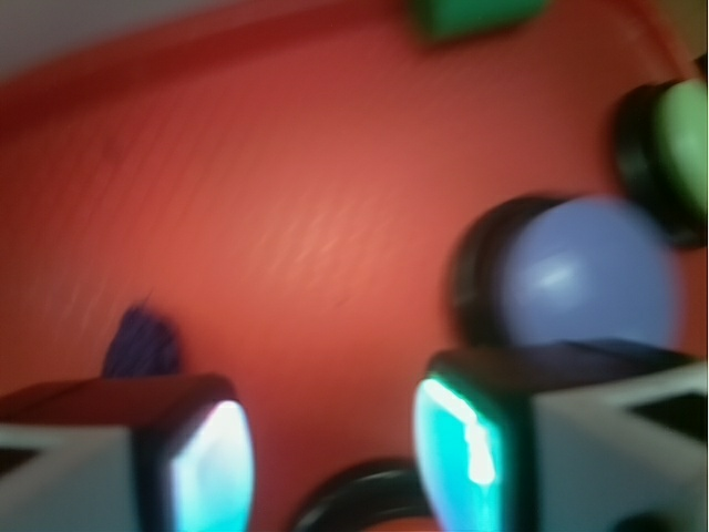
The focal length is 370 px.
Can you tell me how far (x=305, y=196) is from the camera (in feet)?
0.511

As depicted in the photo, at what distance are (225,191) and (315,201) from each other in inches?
1.48

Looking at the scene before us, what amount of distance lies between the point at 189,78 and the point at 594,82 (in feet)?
0.662

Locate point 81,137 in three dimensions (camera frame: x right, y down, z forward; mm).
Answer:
(-107, -56, 146)

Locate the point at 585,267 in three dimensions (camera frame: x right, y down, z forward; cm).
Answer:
(9.0, -0.1, 12.8)

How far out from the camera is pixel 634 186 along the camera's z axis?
17.0 cm

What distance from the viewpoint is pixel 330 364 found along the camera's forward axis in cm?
14.8

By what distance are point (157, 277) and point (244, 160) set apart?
0.060m

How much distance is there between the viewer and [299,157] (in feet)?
0.517

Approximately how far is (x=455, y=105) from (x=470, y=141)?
18 millimetres

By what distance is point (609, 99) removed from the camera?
0.179 meters

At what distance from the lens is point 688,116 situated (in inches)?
5.91

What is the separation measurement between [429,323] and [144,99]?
0.155 metres

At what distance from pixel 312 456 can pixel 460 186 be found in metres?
0.131

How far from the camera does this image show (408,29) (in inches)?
6.71

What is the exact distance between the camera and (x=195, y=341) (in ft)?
0.469

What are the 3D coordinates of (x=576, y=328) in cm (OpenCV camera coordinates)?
(8.5, 2.0, 12.5)

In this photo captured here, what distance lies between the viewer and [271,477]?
14.0 centimetres
